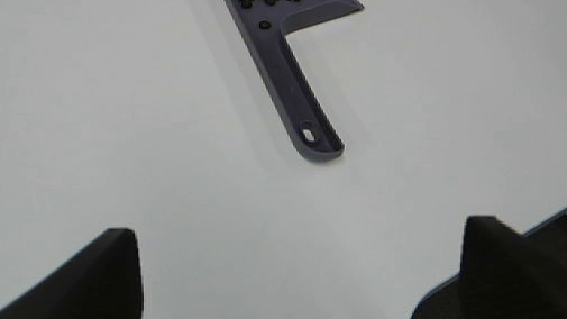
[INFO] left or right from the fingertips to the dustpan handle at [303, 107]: right
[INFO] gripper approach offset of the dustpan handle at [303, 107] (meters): 0.280
